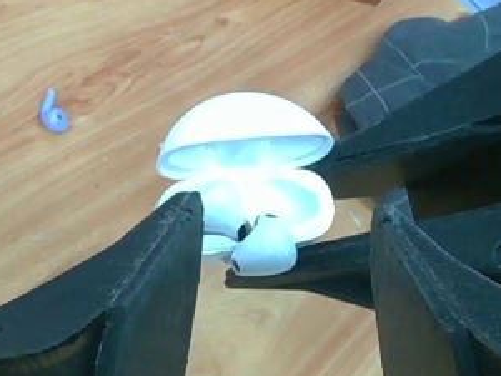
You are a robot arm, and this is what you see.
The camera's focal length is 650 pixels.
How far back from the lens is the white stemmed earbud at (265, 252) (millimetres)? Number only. 172
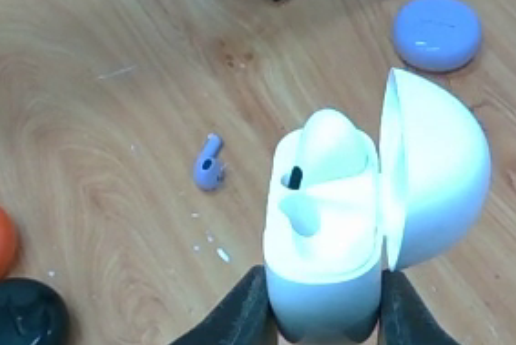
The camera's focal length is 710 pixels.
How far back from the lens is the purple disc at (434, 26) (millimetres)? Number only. 389
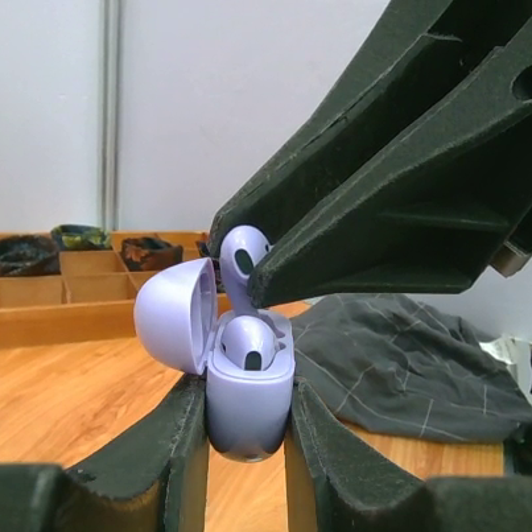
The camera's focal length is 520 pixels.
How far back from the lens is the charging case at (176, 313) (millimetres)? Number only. 114
